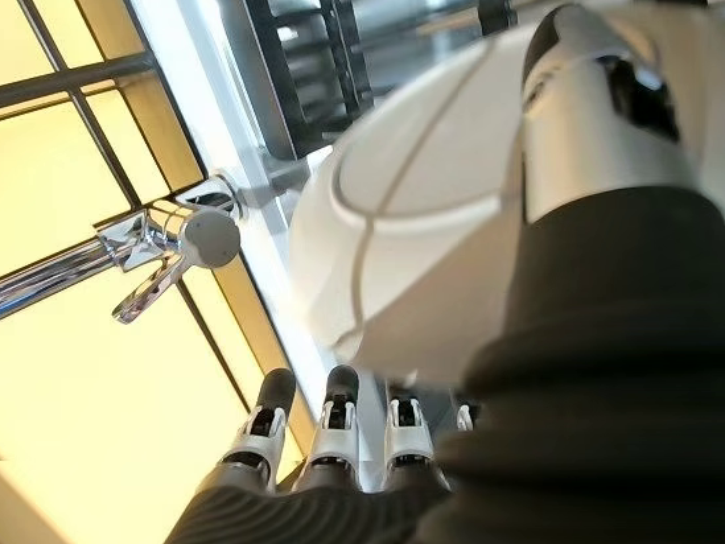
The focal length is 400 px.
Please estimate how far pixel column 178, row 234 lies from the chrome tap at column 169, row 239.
The chrome tap at column 169, row 239 lies at a distance from pixel column 178, row 234 of about 9 mm.
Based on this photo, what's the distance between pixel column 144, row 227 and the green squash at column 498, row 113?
I can't see the green squash here.
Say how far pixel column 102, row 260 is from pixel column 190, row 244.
The Euclidean distance from pixel column 102, row 260 to pixel column 190, row 244 measures 55 mm.
